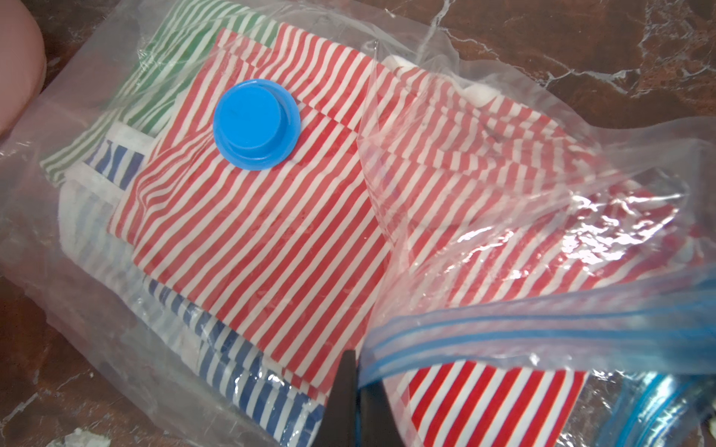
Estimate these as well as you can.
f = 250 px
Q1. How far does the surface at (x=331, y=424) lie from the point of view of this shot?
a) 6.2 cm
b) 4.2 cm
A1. a

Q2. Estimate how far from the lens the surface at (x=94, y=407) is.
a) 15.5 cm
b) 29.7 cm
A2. a

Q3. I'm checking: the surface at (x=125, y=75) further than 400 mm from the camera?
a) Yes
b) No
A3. b

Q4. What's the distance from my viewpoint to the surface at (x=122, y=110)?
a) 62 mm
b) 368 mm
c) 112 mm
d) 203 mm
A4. d

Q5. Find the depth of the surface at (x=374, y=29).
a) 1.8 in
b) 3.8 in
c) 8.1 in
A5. c

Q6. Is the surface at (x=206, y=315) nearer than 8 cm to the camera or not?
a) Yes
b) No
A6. b

